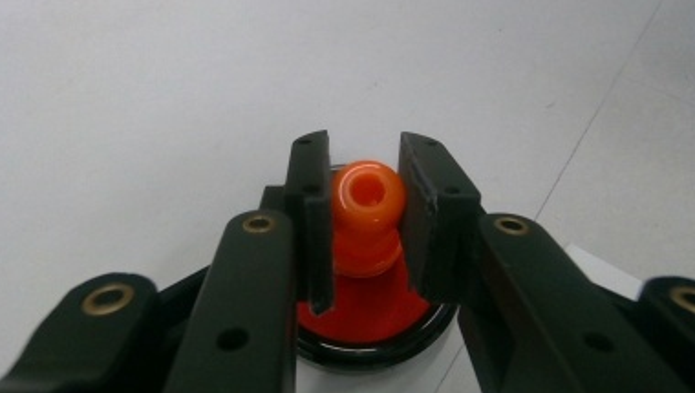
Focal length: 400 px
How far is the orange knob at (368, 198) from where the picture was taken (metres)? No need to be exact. 0.10 metres
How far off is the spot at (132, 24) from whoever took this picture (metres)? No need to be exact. 0.20 metres
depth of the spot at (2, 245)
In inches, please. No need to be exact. 5 inches
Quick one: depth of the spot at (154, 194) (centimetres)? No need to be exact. 14 centimetres
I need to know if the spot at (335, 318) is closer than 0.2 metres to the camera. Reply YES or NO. YES
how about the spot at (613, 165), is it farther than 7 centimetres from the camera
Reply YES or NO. YES
